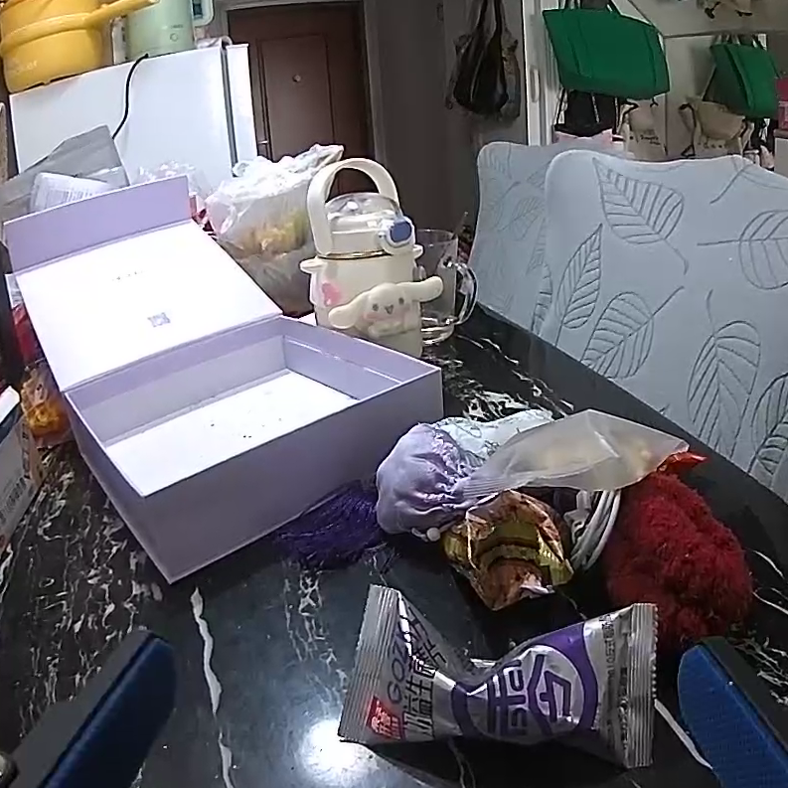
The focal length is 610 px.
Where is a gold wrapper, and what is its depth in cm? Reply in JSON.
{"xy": [510, 549], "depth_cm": 28.4}
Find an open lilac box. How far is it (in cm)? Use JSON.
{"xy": [236, 424], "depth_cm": 49.1}
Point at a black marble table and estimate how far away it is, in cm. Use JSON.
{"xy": [246, 782], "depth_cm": 21.7}
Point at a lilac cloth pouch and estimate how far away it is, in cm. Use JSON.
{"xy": [425, 474], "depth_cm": 32.5}
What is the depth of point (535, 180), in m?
1.039
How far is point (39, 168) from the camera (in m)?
0.641
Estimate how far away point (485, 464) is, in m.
0.310
